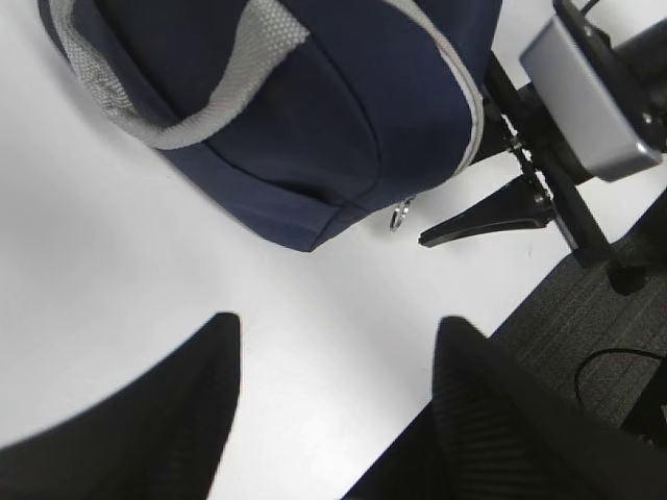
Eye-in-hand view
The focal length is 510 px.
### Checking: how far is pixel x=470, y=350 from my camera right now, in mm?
~99 millimeters.

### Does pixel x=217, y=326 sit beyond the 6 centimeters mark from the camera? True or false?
True.

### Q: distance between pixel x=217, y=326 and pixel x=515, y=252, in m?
~0.270 meters.

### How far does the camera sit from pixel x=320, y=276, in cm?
~29.9 centimeters.

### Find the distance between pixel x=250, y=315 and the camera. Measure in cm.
~28.5 centimeters.

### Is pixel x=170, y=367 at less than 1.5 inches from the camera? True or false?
False.

